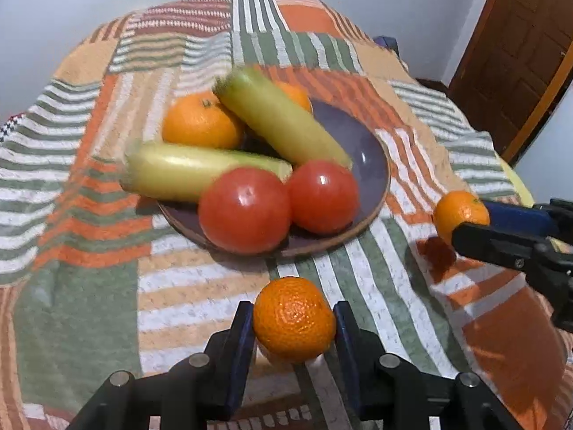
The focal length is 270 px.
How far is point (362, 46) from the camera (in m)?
0.42
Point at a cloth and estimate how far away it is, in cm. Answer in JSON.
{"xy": [87, 291], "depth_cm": 13.6}
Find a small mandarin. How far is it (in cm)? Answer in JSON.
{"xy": [294, 319], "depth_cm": 9.9}
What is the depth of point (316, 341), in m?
0.10
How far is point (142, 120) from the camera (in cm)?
23.6
